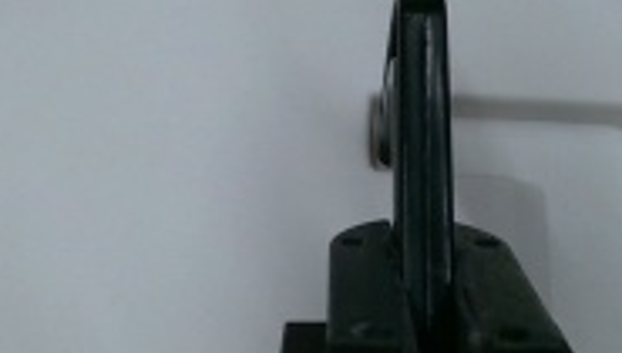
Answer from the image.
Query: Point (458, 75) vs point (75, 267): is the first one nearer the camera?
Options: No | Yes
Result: No
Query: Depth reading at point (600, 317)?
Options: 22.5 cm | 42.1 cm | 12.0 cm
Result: 12.0 cm
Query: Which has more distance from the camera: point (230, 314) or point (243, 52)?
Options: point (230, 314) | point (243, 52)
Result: point (243, 52)
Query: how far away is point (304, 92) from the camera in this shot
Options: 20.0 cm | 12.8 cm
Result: 12.8 cm
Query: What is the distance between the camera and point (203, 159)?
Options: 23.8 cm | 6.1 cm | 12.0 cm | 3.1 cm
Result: 12.0 cm
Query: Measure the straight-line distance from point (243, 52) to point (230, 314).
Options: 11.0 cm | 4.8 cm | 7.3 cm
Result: 4.8 cm
